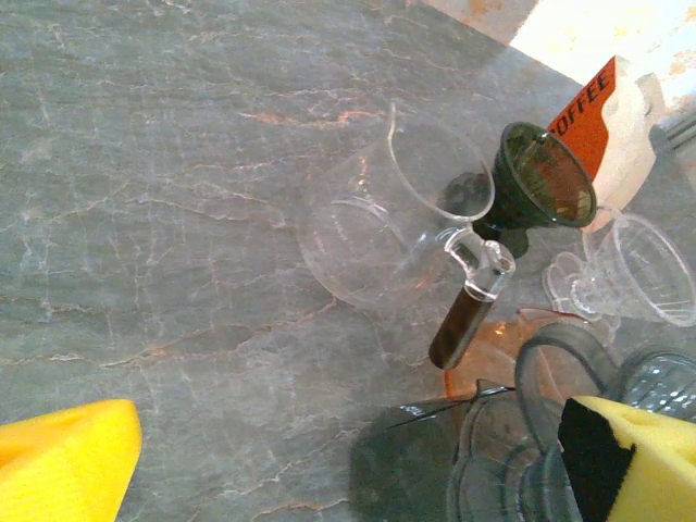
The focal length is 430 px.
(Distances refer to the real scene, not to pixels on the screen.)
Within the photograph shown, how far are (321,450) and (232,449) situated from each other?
0.176 ft

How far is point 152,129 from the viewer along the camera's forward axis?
0.300 m

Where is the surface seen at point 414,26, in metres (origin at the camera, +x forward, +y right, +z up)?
(0.534, 0.091, 0.296)

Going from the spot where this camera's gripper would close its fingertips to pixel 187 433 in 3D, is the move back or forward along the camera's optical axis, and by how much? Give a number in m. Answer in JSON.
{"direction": "forward", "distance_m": 0.135}

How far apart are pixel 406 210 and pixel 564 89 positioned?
57.1 centimetres

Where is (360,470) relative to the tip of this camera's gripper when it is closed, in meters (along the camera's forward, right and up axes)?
(0.168, 0.010, -0.093)

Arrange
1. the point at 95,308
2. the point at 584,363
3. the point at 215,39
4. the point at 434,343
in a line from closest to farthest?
the point at 584,363 → the point at 95,308 → the point at 434,343 → the point at 215,39

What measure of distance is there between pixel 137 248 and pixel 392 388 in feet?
0.621

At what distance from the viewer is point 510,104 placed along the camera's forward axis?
55.4 centimetres

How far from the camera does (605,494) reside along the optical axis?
0.079 m

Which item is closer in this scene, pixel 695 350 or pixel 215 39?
pixel 215 39

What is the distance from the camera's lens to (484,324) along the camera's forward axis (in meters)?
0.361

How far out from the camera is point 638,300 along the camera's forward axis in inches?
13.38

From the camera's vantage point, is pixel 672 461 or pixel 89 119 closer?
pixel 672 461

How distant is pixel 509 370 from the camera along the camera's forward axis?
13.79 inches

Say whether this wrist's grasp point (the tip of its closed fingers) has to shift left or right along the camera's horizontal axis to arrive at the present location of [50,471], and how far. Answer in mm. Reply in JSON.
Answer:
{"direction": "left", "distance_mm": 48}

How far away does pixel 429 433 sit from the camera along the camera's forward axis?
0.961 ft

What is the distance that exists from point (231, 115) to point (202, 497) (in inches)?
10.49

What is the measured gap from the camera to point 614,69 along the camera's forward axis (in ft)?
1.417

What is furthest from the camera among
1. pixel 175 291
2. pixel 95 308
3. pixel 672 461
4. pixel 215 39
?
pixel 215 39

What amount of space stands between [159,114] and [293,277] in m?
0.154

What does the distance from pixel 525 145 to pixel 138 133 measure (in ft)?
1.046

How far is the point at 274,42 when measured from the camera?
400 mm

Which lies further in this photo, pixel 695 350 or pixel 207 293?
pixel 695 350

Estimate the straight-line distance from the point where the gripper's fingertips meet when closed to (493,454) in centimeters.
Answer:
12.2

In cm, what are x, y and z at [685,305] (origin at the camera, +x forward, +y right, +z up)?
(37.3, 30.2, -3.8)

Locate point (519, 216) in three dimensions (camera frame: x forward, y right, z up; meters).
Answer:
(0.354, 0.147, 0.038)
